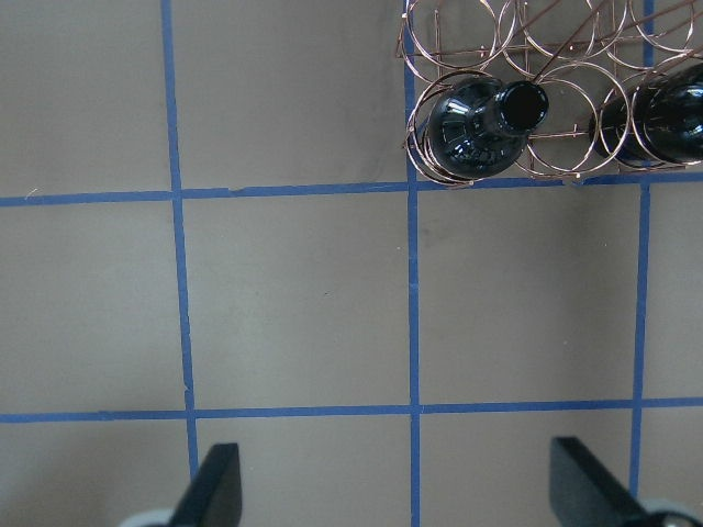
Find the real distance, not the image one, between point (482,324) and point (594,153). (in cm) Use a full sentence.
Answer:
Between point (482,324) and point (594,153), the distance is 20.8 cm.
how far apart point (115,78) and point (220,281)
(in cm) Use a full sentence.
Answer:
The straight-line distance between point (115,78) and point (220,281) is 23.3 cm.
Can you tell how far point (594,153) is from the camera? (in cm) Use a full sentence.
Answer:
Point (594,153) sits 51.4 cm from the camera.
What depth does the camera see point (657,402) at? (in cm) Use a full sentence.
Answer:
Seen from the camera, point (657,402) lies at a depth of 54.5 cm.
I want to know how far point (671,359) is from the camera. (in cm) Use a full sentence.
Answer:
By my estimate, point (671,359) is 53.9 cm from the camera.
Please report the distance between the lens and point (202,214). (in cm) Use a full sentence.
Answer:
Along the camera's viewing axis, point (202,214) is 53.1 cm out.
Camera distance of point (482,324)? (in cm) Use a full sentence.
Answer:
Measured from the camera, point (482,324) is 53.9 cm away.
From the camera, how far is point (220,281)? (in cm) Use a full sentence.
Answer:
The scene depth at point (220,281) is 53.9 cm.
